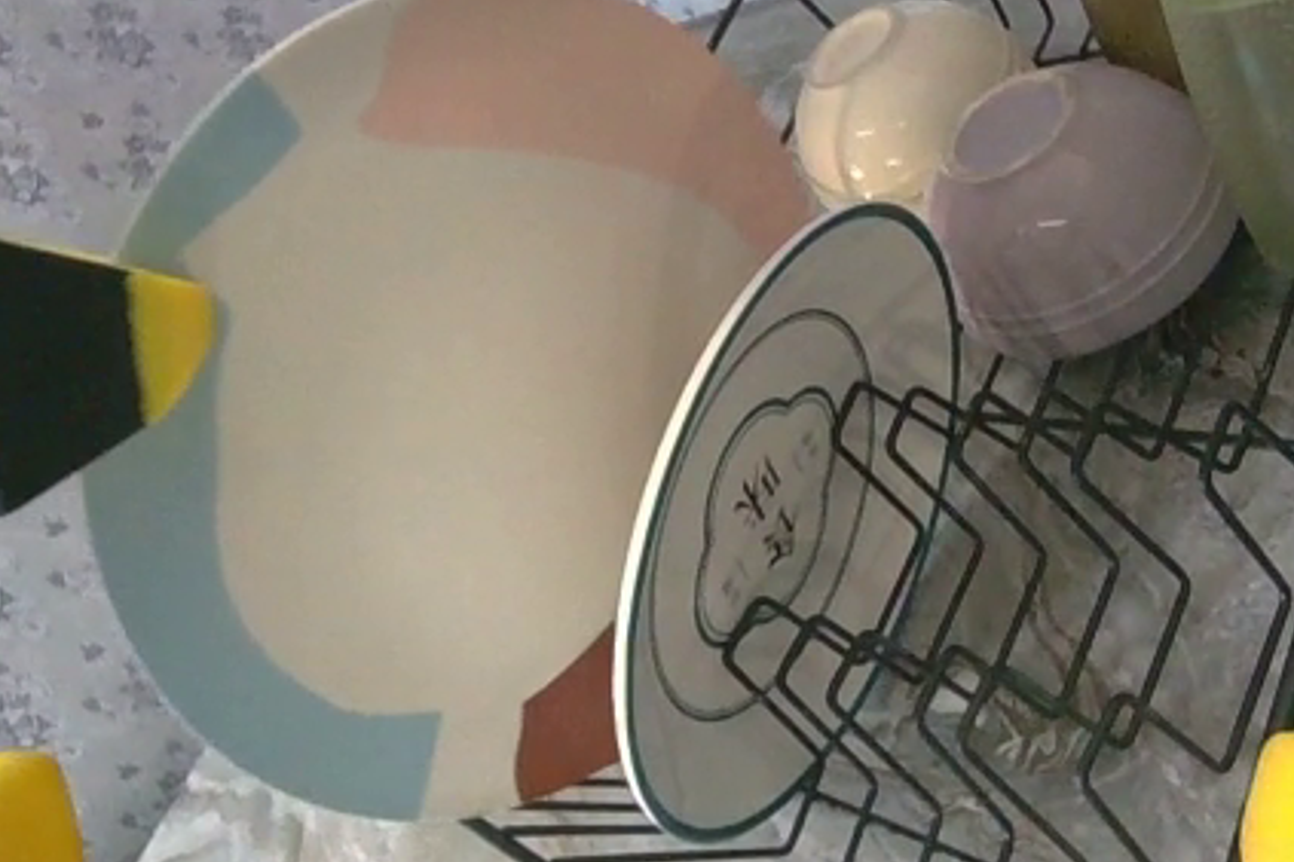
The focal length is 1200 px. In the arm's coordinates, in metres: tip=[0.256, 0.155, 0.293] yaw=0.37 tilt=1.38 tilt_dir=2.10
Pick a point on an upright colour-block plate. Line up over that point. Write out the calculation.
Upright colour-block plate: at (432, 380)
Spot straight below the gripper: below the picture
Error right in the picture ≈ -0.132 m
Error up in the picture ≈ 0.205 m
Picture right, in the arm's axes = (cos(yaw), sin(yaw)) = (cos(0.37), sin(0.37)) = (0.932, 0.362)
Picture up, in the arm's axes = (-sin(yaw), cos(yaw)) = (-0.362, 0.932)
Move = error right · picture right + error up · picture up = -0.132 · (0.932, 0.362) + 0.205 · (-0.362, 0.932) = (-0.197, 0.143) m
Goal = tip + move = (0.256, 0.155) + (-0.197, 0.143) = (0.059, 0.298) m
Length of the move = √((-0.197)² + 0.143²) = 0.243 m
Lined up before the move (within 0.02 m)? 0.243 ≥ 0.02, so no
